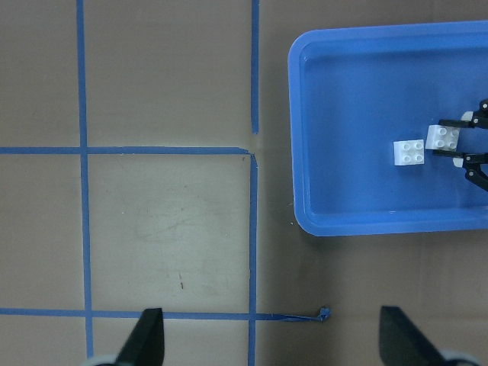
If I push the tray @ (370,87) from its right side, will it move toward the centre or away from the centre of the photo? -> Toward the centre
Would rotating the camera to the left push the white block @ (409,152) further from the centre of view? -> Yes
